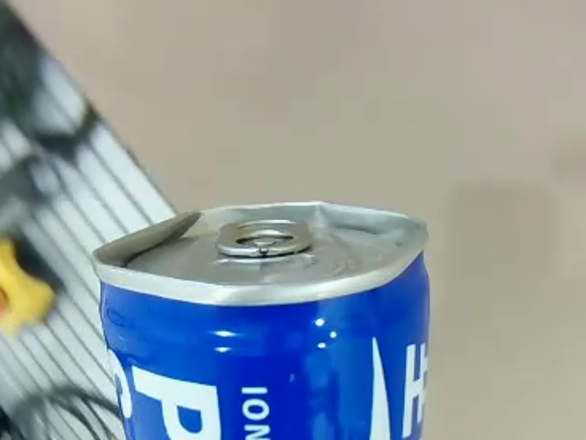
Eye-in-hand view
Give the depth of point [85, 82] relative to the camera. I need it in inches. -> 14.4 inches
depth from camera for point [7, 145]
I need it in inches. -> 22.8 inches
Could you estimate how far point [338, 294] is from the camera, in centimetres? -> 7.4 centimetres
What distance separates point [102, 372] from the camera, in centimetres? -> 61.5 centimetres
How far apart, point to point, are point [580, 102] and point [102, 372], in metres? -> 0.554 metres
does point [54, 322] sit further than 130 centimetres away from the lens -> no
